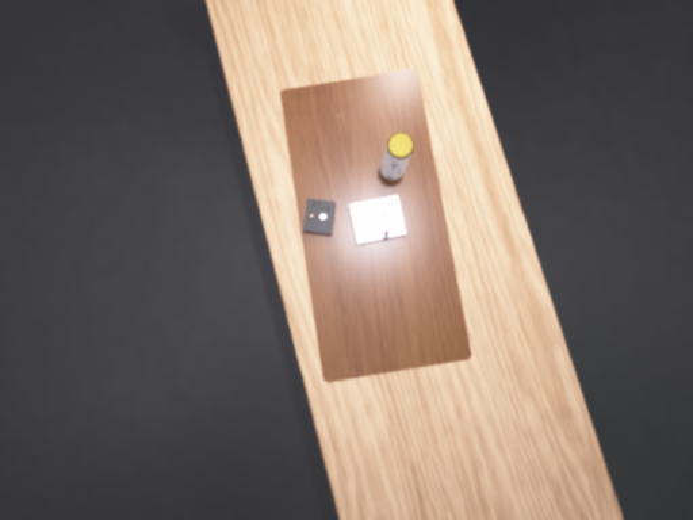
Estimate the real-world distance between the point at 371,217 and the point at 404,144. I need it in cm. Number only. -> 17.6
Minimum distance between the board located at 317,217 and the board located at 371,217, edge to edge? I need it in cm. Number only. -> 3.1
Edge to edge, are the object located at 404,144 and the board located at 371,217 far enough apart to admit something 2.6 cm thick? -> Yes.
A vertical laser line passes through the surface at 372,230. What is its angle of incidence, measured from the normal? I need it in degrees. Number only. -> 0
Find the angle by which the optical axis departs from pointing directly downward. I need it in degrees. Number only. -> 5
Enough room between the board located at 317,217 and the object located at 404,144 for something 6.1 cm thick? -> Yes.
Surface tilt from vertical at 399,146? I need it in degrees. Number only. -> 89
